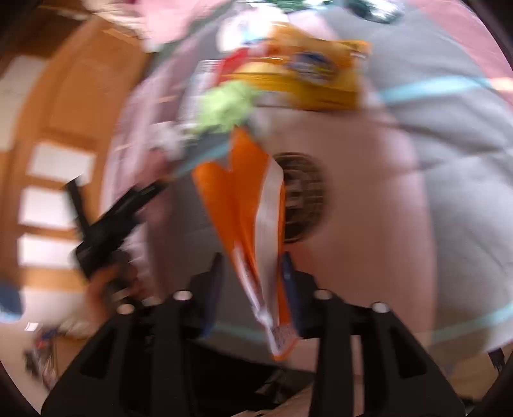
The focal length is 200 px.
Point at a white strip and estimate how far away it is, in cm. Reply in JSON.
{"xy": [268, 213], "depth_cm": 12.0}
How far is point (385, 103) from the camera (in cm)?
12.1
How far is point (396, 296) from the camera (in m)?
0.104
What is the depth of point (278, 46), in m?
0.120
